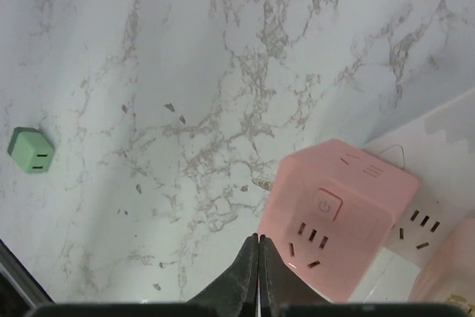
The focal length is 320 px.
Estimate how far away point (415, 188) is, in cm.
16.8
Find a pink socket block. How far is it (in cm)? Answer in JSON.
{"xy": [337, 200], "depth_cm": 14.6}
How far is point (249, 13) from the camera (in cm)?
26.6
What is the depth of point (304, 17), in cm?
24.5
